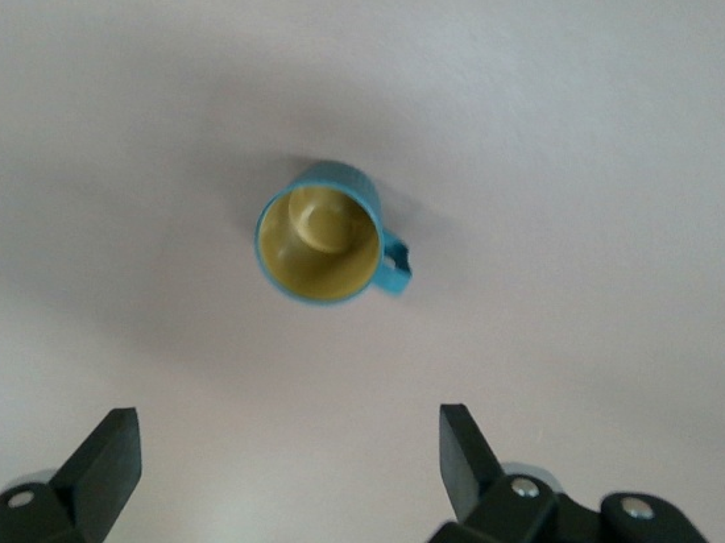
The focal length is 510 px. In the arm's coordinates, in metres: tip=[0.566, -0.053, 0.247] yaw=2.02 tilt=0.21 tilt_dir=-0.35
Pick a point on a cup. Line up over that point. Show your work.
Cup: at (324, 247)
Where the gripper would land: (352, 225)
Offset right in the picture ≈ -0.023 m
Offset up in the picture ≈ -0.017 m
Picture right, in the arm's axes = (cos(yaw), sin(yaw)) = (cos(2.02), sin(2.02)) = (-0.434, 0.901)
Picture up, in the arm's axes = (-sin(yaw), cos(yaw)) = (-0.901, -0.434)
Move = offset right · picture right + offset up · picture up = -0.023 · (-0.434, 0.901) + (-0.017) · (-0.901, -0.434) = (0.025, -0.013) m
Target = tip + move = (0.566, -0.053) + (0.025, -0.013) = (0.591, -0.066) m
Distance to move = √(0.025² + (-0.013)²) = 0.028 m
Already lined up (within 0.02 m)? 0.028 ≥ 0.02, so no
